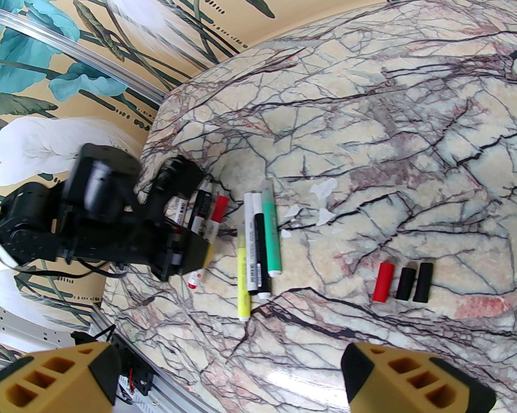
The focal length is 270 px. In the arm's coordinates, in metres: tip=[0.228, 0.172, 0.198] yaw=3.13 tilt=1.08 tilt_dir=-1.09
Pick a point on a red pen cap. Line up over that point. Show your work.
Red pen cap: pixel (386, 268)
Going straight down, the gripper lands at: (371, 318)
Gap right in the picture ≈ 0.023 m
Gap up in the picture ≈ 0.046 m
Picture right, in the arm's axes = (cos(yaw), sin(yaw)) = (cos(3.13), sin(3.13)) = (-1.000, 0.012)
Picture up, in the arm's axes = (-sin(yaw), cos(yaw)) = (-0.012, -1.000)
Move = gap right × picture right + gap up × picture up = 0.023 × (-1.000, 0.012) + 0.046 × (-0.012, -1.000) = (-0.024, -0.046) m
Goal = tip + move = (0.228, 0.172) + (-0.024, -0.046) = (0.204, 0.126) m
Length of the move = √((-0.024)² + (-0.046)²) = 0.052 m
Lined up before the move (within 0.02 m)? 0.052 ≥ 0.02, so no
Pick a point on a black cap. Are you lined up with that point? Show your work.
Black cap: pixel (408, 274)
Going straight down, the gripper lands at: (371, 318)
Gap right in the picture ≈ 0.046 m
Gap up in the picture ≈ 0.036 m
Picture right, in the arm's axes = (cos(yaw), sin(yaw)) = (cos(3.13), sin(3.13)) = (-1.000, 0.012)
Picture up, in the arm's axes = (-sin(yaw), cos(yaw)) = (-0.012, -1.000)
Move = gap right × picture right + gap up × picture up = 0.046 × (-1.000, 0.012) + 0.036 × (-0.012, -1.000) = (-0.046, -0.035) m
Goal = tip + move = (0.228, 0.172) + (-0.046, -0.035) = (0.182, 0.137) m
Length of the move = √((-0.046)² + (-0.035)²) = 0.058 m
Lined up (within 0.02 m)? 0.058 ≥ 0.02, so no
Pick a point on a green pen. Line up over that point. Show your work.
Green pen: pixel (266, 187)
Going straight down, the gripper lands at: (371, 318)
Gap right in the picture ≈ -0.119 m
Gap up in the picture ≈ 0.189 m
Picture right, in the arm's axes = (cos(yaw), sin(yaw)) = (cos(3.13), sin(3.13)) = (-1.000, 0.012)
Picture up, in the arm's axes = (-sin(yaw), cos(yaw)) = (-0.012, -1.000)
Move = gap right × picture right + gap up × picture up = -0.119 × (-1.000, 0.012) + 0.189 × (-0.012, -1.000) = (0.117, -0.190) m
Goal = tip + move = (0.228, 0.172) + (0.117, -0.190) = (0.345, -0.018) m
Length of the move = √(0.117² + (-0.190)²) = 0.223 m
Lined up before the move (within 0.02 m)? 0.223 ≥ 0.02, so no
